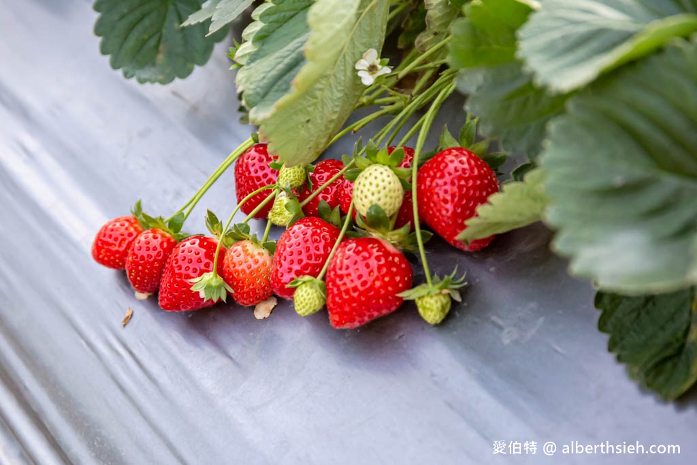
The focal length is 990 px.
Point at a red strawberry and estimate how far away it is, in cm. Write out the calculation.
Position in the image: (455, 193)
Endpoints: (451, 244), (457, 147)
Size in pixels = √((457 - 451)² + (244 - 147)²) = 97 px
Physical size ≈ 4.0 cm
Depth = focal length × physical size / size in pixels = 990 × 4.0 / 97 = 40.8 cm
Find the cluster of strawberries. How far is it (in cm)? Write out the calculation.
Position in the image: (312, 235)
Endpoints: (97, 261), (496, 191)
Size in pixels = √((496 - 97)² + (261 - 191)²) = 405 px
Physical size ≈ 17.6 cm
Depth = focal length × physical size / size in pixels = 990 × 17.6 / 405 = 43.0 cm
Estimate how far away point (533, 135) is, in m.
0.368
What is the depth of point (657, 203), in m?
0.307
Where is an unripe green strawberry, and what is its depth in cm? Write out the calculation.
Position in the image: (378, 190)
Endpoints: (353, 185), (403, 195)
Size in pixels = √((403 - 353)² + (195 - 185)²) = 51 px
Physical size ≈ 2.1 cm
Depth = focal length × physical size / size in pixels = 990 × 2.1 / 51 = 40.8 cm
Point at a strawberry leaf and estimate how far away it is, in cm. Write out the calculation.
Position in the image: (508, 209)
Endpoints: (460, 239), (542, 186)
Size in pixels = √((542 - 460)² + (239 - 186)²) = 98 px
Physical size ≈ 3.6 cm
Depth = focal length × physical size / size in pixels = 990 × 3.6 / 98 = 36.4 cm
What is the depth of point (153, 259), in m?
0.471
